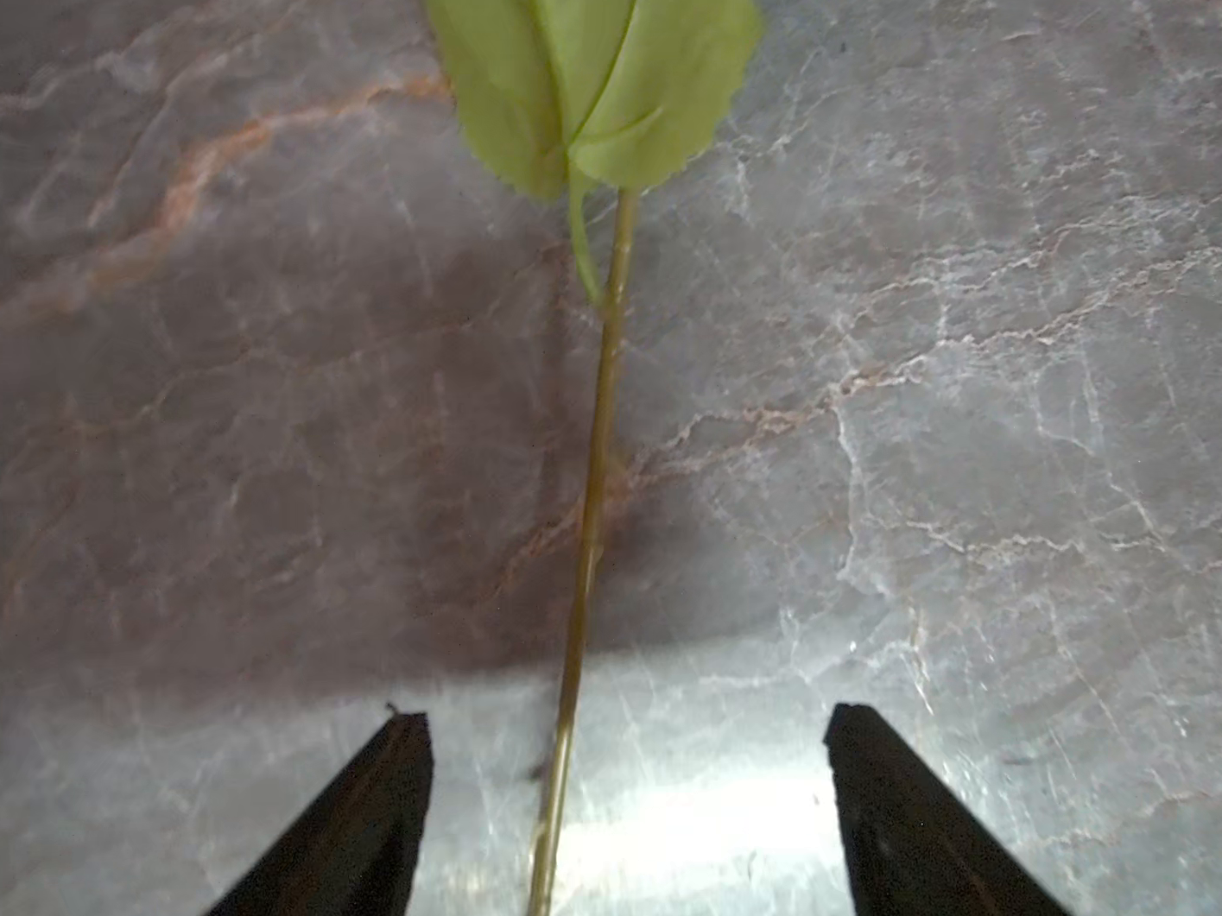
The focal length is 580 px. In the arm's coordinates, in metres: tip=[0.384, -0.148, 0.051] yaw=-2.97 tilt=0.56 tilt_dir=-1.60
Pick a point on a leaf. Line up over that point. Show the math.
Leaf: at (589, 4)
Spot straight below the gripper: (610, 657)
Gap right in the picture ≈ -0.007 m
Gap up in the picture ≈ 0.122 m
Picture right, in the arm's axes = (cos(yaw), sin(yaw)) = (cos(-2.97), sin(-2.97)) = (-0.985, -0.171)
Picture up, in the arm's axes = (-sin(yaw), cos(yaw)) = (0.171, -0.985)
Move = gap right · picture right + gap up · picture up = -0.007 · (-0.985, -0.171) + 0.122 · (0.171, -0.985) = (0.028, -0.119) m
Target = tip + move = (0.384, -0.148) + (0.028, -0.119) = (0.412, -0.267) m
Length of the move = √(0.028² + (-0.119)²) = 0.122 m
Lined up before moving (within 0.02 m)? 0.122 ≥ 0.02, so no
